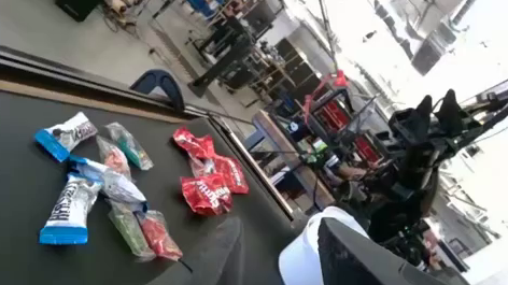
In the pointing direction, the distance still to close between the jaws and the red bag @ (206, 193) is 37 centimetres.
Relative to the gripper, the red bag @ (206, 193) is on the left.
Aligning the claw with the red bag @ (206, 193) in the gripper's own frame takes 8 centimetres to the left and 14 centimetres down.
